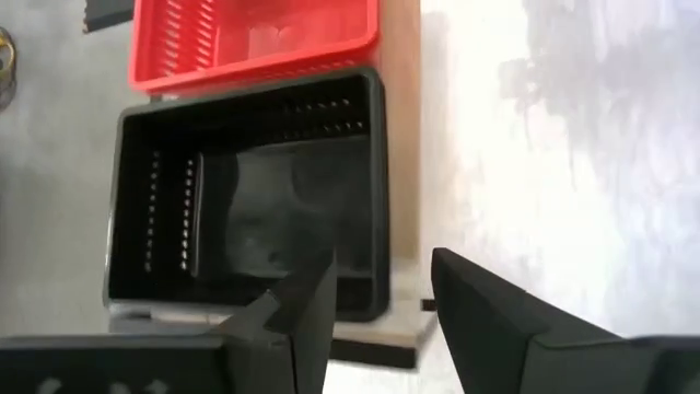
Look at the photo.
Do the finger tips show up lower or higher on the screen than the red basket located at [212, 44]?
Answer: lower
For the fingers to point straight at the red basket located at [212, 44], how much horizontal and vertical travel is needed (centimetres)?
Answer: left 11.2 and up 7.5
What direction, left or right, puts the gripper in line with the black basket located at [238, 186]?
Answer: left
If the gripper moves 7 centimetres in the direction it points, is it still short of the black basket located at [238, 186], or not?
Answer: yes
